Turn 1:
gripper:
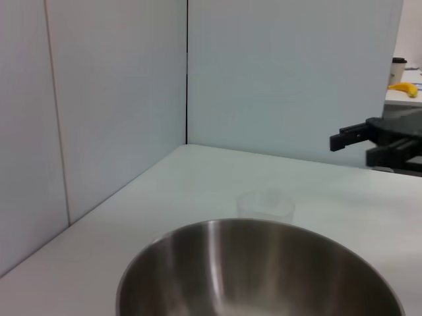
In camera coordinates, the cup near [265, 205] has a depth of 597 millimetres.
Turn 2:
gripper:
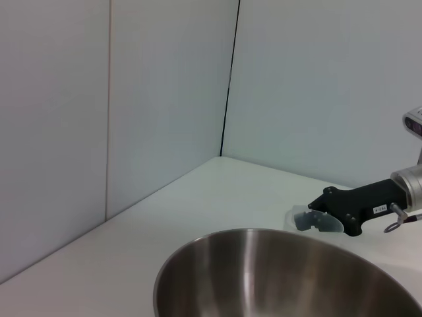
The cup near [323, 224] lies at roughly 540 millimetres from the camera.
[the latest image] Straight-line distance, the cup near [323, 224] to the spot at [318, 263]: 143 millimetres.
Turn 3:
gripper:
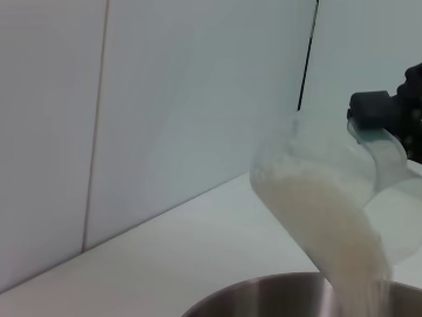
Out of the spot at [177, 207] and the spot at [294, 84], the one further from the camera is the spot at [294, 84].
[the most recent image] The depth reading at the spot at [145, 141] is 651 millimetres.
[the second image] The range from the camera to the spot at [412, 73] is 725 millimetres.
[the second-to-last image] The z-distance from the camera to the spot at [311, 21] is 775 millimetres.
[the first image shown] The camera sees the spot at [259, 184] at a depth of 717 millimetres.
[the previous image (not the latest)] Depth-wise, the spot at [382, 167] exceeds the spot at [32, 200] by 335 millimetres.
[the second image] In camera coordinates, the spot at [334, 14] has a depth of 754 millimetres.
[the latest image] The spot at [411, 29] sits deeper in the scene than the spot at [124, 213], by 172 millimetres.
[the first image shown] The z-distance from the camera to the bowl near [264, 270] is 408 millimetres.
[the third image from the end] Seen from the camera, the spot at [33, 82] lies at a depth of 468 millimetres.
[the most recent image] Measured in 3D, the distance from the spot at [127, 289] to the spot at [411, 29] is 472 millimetres.
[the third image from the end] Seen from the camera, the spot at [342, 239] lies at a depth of 556 millimetres.
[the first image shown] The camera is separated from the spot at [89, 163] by 593 millimetres.
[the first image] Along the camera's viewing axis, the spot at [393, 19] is 698 millimetres out.
